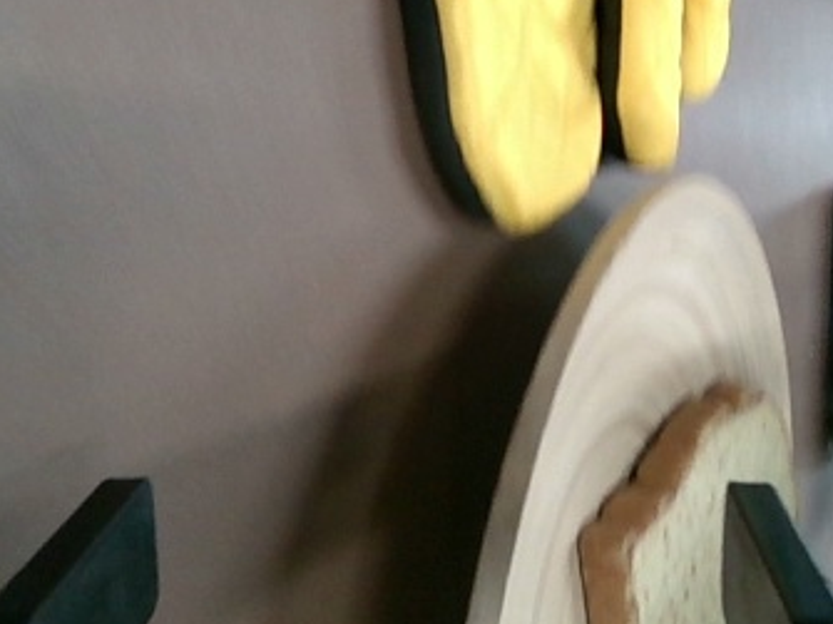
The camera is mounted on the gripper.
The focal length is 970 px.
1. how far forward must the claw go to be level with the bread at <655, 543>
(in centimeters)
Around 14.5 cm forward.
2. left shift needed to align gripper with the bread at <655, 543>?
Nope.
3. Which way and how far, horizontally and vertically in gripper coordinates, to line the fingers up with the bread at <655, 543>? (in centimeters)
Move 6.1 cm right and 7.1 cm down.
